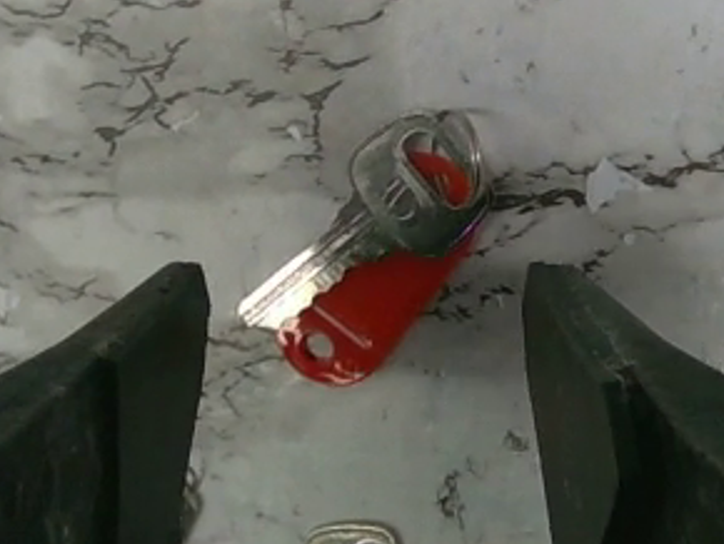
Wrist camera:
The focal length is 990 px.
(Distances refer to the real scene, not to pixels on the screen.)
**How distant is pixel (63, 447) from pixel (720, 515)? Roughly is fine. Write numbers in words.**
Five centimetres

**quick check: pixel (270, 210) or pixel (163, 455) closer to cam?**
Pixel (163, 455)

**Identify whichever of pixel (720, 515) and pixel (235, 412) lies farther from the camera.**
Pixel (235, 412)

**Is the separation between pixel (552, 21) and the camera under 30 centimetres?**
Yes

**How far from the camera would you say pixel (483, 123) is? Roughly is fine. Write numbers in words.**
Seventeen centimetres

